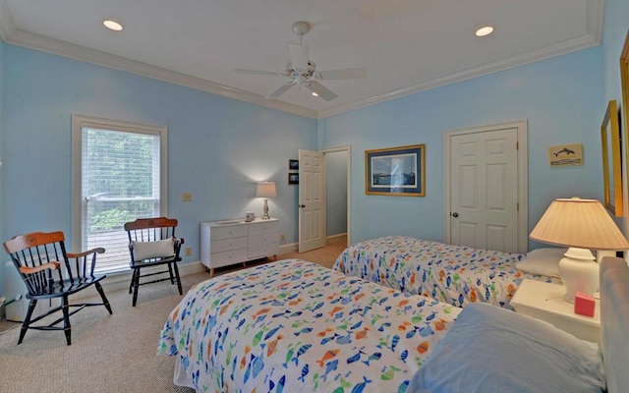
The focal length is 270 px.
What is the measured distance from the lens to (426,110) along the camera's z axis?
400cm

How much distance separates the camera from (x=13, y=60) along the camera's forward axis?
2689 mm

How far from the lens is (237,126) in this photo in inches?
172

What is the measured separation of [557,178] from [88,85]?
209 inches

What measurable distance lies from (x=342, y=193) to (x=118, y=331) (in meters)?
5.06

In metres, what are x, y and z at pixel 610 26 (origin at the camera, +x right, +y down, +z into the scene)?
(2.22, -1.28, 2.04)

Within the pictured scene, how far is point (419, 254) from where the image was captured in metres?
2.69

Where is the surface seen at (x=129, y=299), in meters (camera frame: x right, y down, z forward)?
(-2.06, 1.14, 3.03)

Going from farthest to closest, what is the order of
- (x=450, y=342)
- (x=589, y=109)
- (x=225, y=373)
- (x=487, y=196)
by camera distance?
(x=487, y=196) > (x=589, y=109) > (x=225, y=373) > (x=450, y=342)

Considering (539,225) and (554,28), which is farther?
(554,28)

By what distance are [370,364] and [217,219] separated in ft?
11.9

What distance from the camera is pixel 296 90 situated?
13.9 feet

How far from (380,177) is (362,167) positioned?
0.43m

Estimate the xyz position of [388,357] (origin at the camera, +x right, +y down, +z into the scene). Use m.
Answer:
(0.28, 0.61, 1.04)

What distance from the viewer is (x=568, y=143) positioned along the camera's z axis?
9.52ft

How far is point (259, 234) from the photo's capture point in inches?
169

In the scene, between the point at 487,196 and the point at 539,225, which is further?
the point at 487,196

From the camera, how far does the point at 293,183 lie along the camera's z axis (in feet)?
17.1

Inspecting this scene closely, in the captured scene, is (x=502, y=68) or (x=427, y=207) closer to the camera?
(x=502, y=68)

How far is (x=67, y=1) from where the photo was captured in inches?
88.6

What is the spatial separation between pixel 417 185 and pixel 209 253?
10.4ft

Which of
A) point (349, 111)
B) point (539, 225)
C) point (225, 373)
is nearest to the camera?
point (225, 373)

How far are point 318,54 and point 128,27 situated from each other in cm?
189
